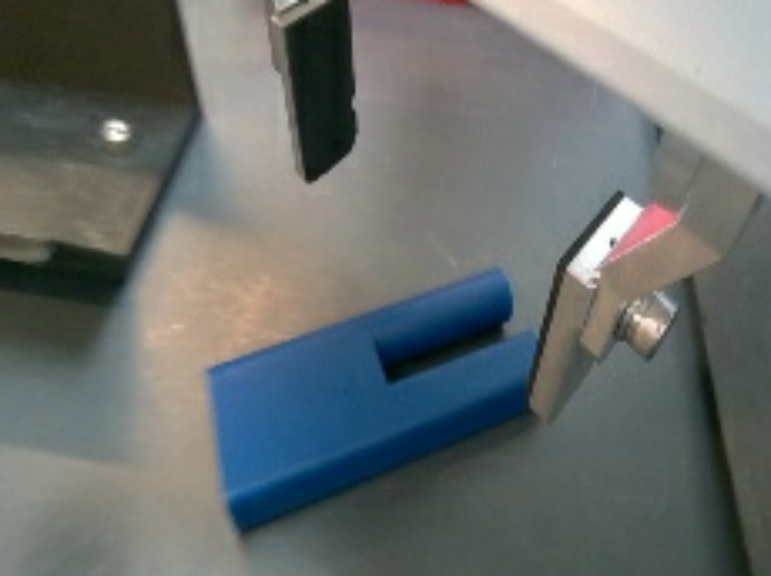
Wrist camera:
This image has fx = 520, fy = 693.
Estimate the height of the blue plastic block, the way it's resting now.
about 1.5 centimeters

